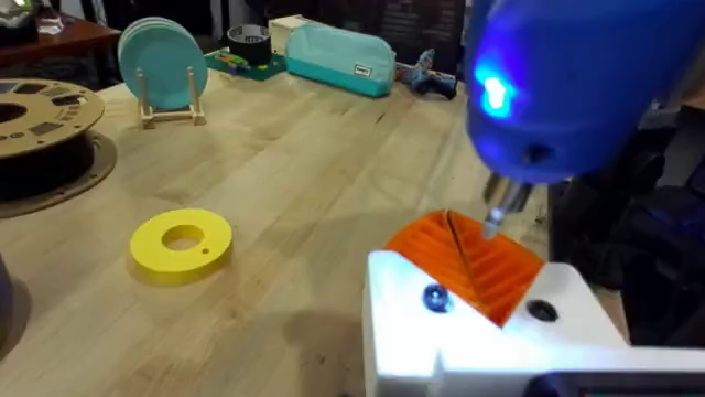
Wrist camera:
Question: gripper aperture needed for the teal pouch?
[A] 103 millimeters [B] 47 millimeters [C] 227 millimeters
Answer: [A] 103 millimeters

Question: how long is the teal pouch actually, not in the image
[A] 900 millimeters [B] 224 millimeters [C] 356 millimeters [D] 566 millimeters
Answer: [B] 224 millimeters

